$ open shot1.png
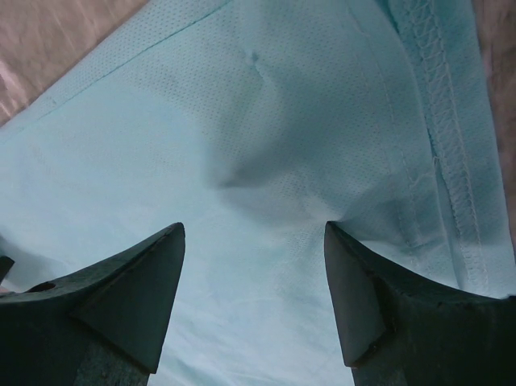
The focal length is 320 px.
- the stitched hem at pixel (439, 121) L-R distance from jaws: Right by 6.1 cm
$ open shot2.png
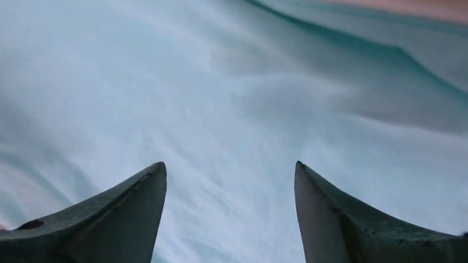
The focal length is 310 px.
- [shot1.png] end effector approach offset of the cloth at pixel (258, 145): 1.7 cm
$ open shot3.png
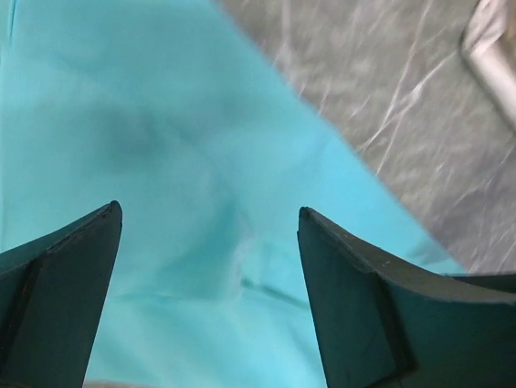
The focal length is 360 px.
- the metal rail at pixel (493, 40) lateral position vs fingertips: Right by 23.7 cm
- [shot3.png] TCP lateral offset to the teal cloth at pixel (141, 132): Left by 4.3 cm
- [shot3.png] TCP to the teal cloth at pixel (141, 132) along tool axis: 7.0 cm
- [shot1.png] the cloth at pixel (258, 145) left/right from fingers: Right by 0.3 cm
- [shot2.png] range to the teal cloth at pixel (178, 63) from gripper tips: 7.4 cm
